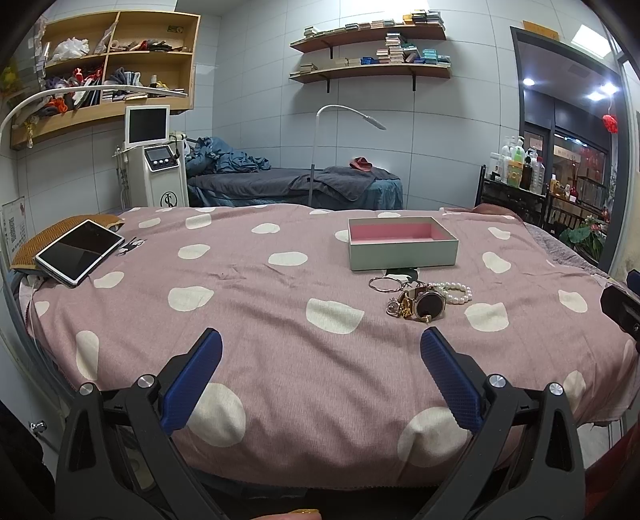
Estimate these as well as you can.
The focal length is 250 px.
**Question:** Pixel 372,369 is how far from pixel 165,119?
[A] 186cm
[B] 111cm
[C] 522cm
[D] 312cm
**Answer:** [A]

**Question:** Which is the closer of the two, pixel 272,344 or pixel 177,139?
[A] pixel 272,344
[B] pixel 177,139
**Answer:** [A]

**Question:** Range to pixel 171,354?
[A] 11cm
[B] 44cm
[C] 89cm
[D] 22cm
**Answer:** [D]

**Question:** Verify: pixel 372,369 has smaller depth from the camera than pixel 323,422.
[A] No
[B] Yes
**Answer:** [A]

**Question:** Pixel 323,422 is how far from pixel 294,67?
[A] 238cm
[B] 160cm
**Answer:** [A]

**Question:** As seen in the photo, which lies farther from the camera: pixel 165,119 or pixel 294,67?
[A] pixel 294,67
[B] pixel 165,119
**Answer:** [A]

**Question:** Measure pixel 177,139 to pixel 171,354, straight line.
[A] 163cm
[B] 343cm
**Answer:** [A]

